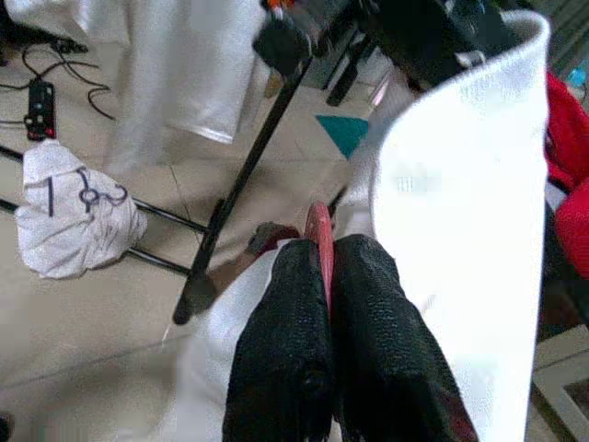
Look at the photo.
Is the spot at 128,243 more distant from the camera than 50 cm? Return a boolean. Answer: true
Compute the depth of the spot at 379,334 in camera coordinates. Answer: approximately 6.1 cm
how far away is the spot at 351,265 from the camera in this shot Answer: approximately 7.6 cm
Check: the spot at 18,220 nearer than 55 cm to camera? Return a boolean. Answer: false
